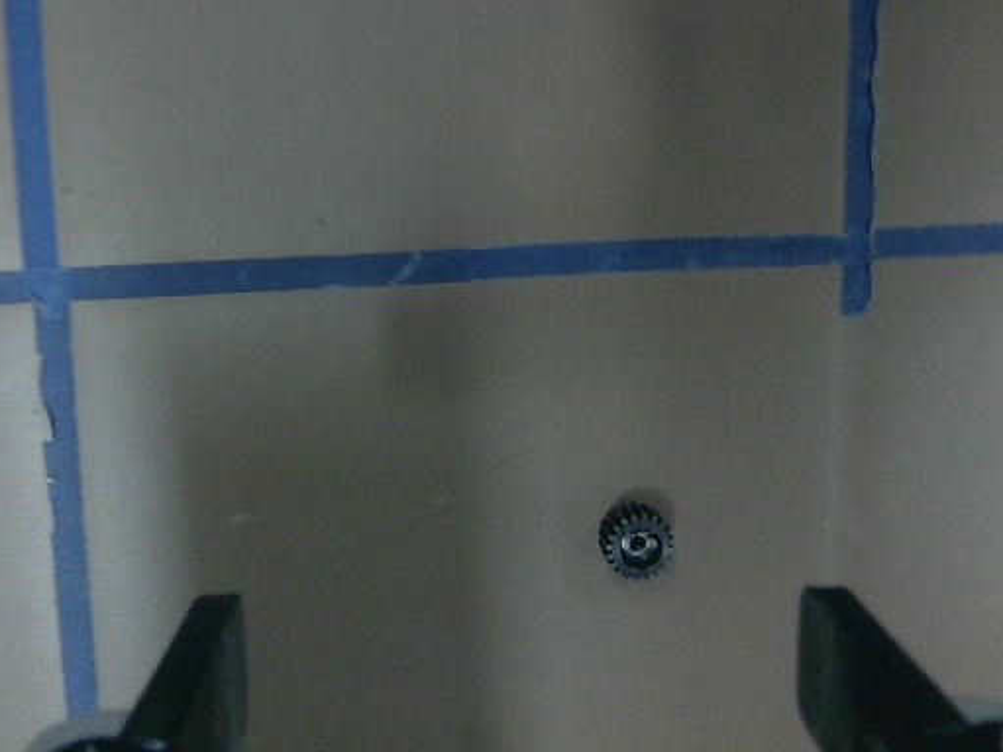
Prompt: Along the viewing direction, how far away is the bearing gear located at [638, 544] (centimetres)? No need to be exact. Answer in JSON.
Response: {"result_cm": 29}

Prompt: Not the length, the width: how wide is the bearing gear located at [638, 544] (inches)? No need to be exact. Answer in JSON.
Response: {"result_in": 1}

